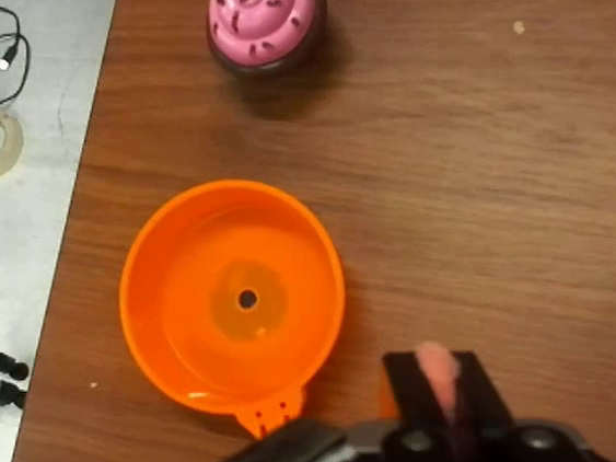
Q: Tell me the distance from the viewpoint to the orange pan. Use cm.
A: 33 cm
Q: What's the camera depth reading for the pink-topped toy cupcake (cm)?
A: 30 cm
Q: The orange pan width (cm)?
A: 9 cm
